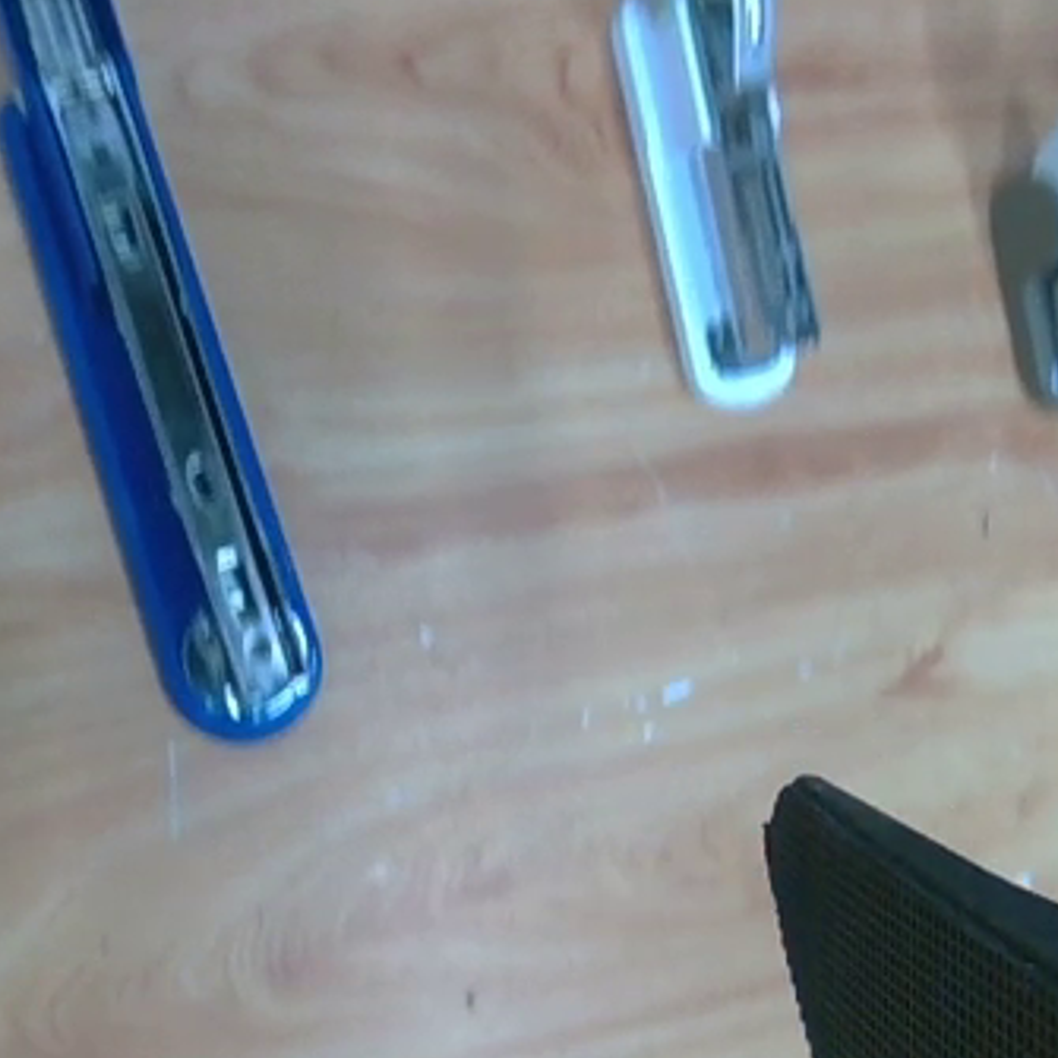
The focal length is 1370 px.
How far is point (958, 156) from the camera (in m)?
0.373
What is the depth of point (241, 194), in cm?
31.8
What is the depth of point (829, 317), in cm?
36.3
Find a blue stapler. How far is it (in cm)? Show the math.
Position in the image: (225, 614)
Edge pixels: (52, 311), (193, 266)
Apparent size = √((193 - 52)² + (311 - 266)²) = 148 px
Actual size ≈ 3.3 cm
Distance from the camera = focal length · actual size / apparent size = 1370 · 3.3 / 148 = 30.5 cm
